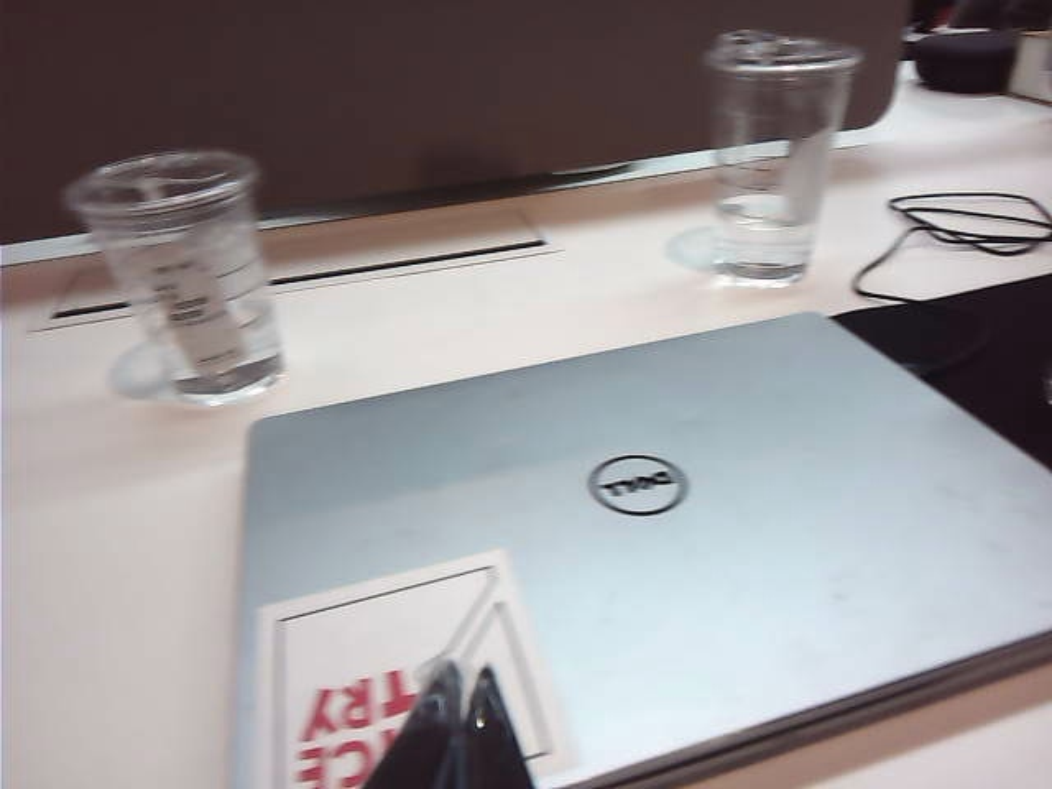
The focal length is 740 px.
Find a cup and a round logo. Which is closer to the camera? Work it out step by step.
Cup: at (170, 217), depth: about 36.6 cm
Round logo: at (630, 484), depth: about 31.8 cm
Comparison: 31.8 < 36.6
Closer: round logo
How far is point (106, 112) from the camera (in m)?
0.596
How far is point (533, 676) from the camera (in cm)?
24.1
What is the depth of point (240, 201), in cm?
38.7
